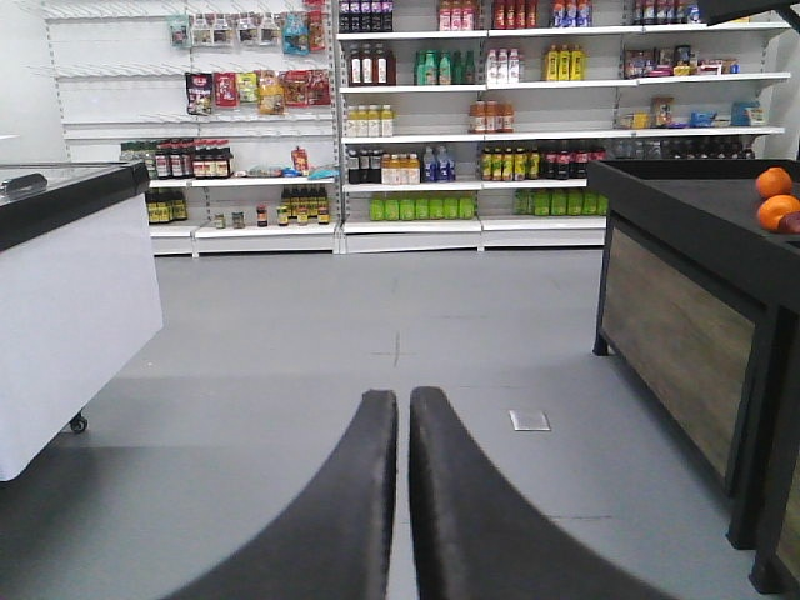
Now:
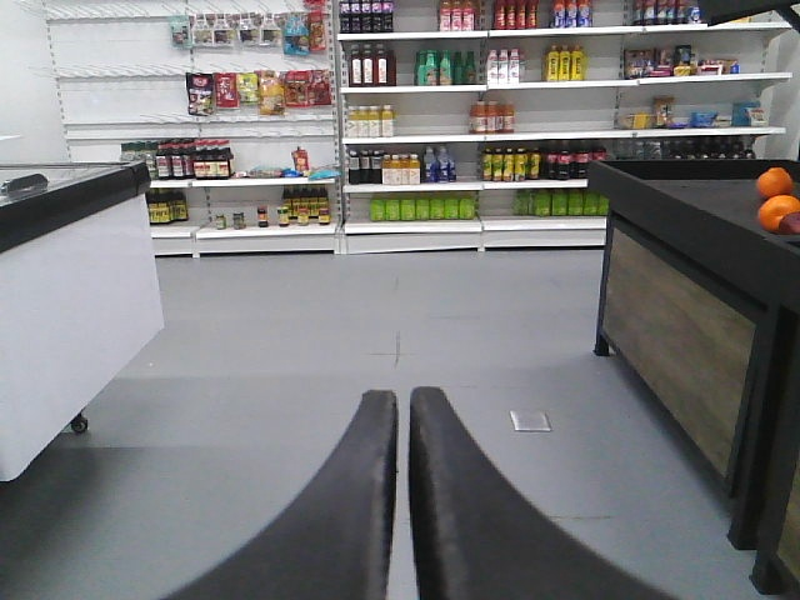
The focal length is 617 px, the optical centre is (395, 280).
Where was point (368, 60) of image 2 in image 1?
[367, 60]
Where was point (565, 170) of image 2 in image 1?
[564, 170]
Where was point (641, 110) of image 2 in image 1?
[641, 110]
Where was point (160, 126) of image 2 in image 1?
[160, 126]
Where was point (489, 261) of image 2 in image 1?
[488, 261]
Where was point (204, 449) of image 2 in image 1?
[203, 449]
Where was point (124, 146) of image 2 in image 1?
[123, 146]
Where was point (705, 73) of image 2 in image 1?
[705, 72]
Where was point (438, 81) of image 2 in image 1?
[437, 81]
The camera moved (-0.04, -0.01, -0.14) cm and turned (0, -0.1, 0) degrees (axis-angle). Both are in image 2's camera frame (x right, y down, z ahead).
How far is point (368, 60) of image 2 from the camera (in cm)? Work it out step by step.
Same point in image 1: (367, 60)
Lens distortion: small
With the camera's turn undone = (367, 60) rotated by (0, 0.1, 0) degrees = (368, 60)
Disparity in x = 368 − 368 = 0 px, too small to triangulate
Depth ≈ 369.8 cm
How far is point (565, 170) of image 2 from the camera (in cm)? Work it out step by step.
Same point in image 1: (564, 170)
Lens distortion: small
With the camera's turn undone = (564, 170) rotated by (0, 0.1, 0) degrees = (565, 170)
Disparity in x = 565 − 565 = 0 px, too small to triangulate
Depth ≈ 391.3 cm
